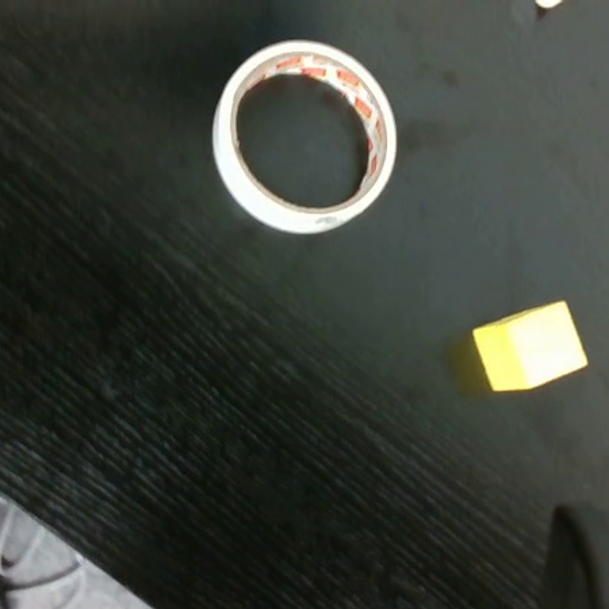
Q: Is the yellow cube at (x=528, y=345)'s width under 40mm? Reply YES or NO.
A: NO
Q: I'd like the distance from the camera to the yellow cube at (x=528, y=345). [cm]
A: It's about 41.7cm away.
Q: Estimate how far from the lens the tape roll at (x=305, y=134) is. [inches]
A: Somewhere near 17.0in.
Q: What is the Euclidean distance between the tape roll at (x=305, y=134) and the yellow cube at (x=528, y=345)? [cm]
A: 15.9cm or so.
